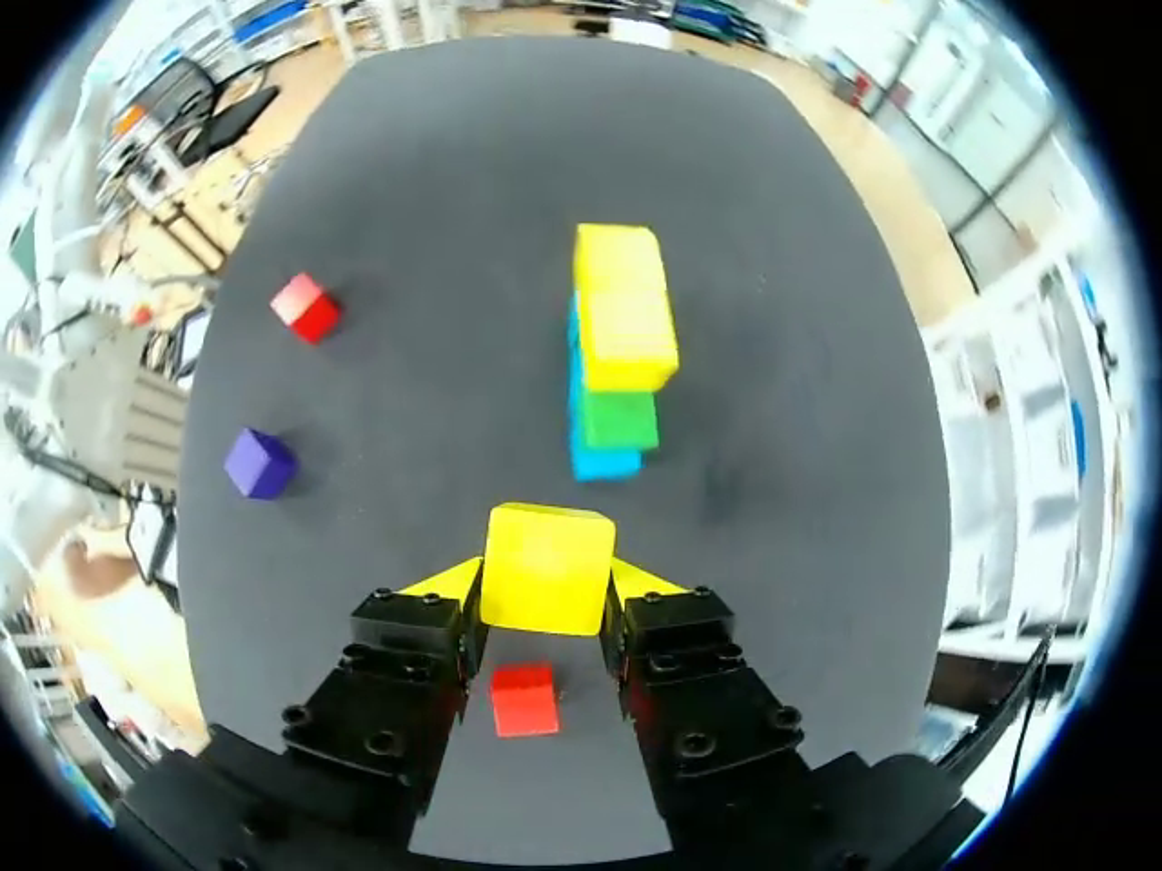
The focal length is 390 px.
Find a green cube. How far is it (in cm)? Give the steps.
Position in the image: (620, 421)
Opposite edges: (581, 418), (655, 422)
Apparent size = √((655 − 581)² + (422 − 418)²) = 74 px
Actual size ≈ 3.0 cm
Distance = focal length × actual size ÷ apparent size = 390 × 3.0 ÷ 74 = 15.8 cm
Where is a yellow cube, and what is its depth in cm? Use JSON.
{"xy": [547, 554], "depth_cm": 8.6}
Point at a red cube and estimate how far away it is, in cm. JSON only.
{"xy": [304, 307], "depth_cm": 18.9}
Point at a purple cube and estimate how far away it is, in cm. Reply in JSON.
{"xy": [260, 463], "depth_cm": 16.6}
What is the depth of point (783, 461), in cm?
21.3
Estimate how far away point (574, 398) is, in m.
0.19
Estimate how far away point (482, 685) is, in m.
0.17
